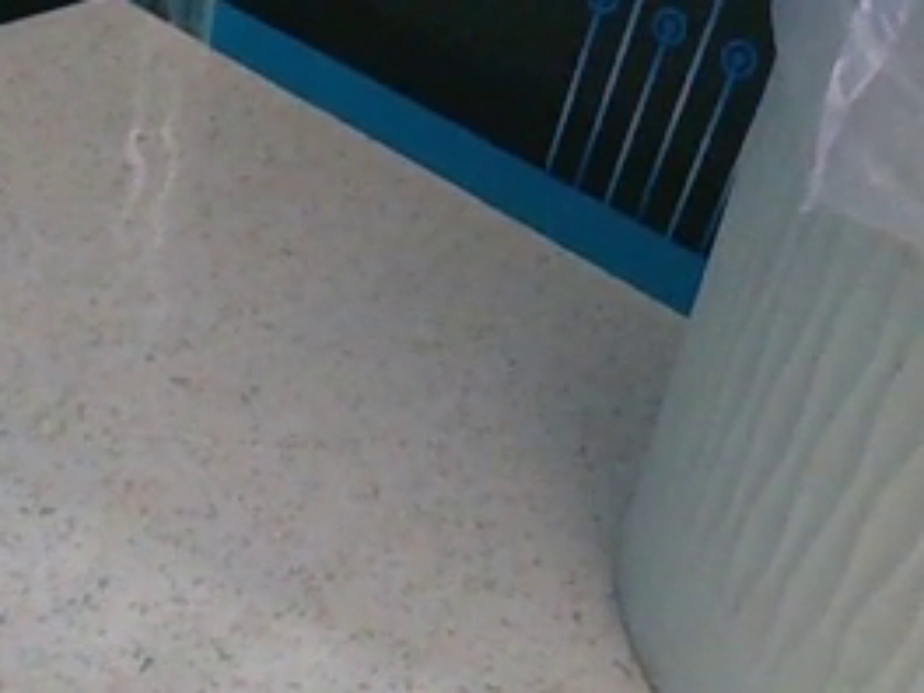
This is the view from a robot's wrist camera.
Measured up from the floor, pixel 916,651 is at 8.9cm.
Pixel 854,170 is 19.7cm above the floor.
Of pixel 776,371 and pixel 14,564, pixel 776,371 is higher.
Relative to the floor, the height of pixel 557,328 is 0.0cm.
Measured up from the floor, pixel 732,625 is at 4.9cm.
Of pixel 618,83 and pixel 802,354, pixel 802,354 is higher.
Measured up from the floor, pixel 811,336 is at 14.6cm.
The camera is 32.3cm above the floor.
